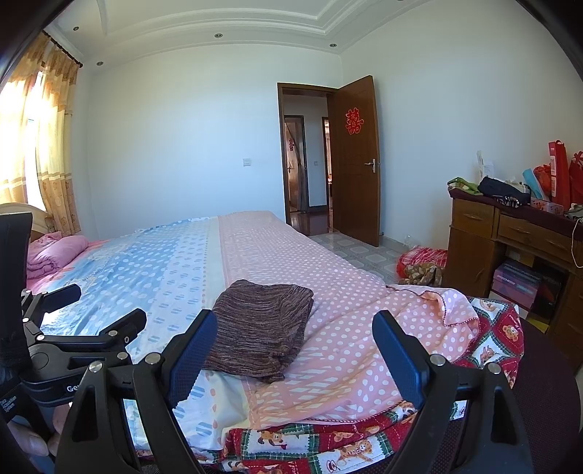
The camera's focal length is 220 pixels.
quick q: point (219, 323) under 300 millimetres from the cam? no
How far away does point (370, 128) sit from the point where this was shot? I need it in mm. about 2129 millimetres
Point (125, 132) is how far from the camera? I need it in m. about 1.78 metres
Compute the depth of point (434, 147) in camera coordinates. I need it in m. about 1.54 metres
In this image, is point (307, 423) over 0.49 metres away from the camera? no
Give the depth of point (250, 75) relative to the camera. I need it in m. about 2.09 metres
